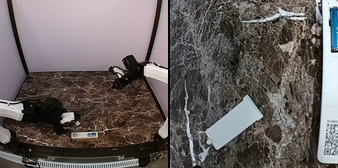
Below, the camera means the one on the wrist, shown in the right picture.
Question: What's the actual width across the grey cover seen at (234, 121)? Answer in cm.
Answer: 2.3 cm

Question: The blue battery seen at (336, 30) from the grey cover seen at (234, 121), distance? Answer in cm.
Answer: 12.9 cm

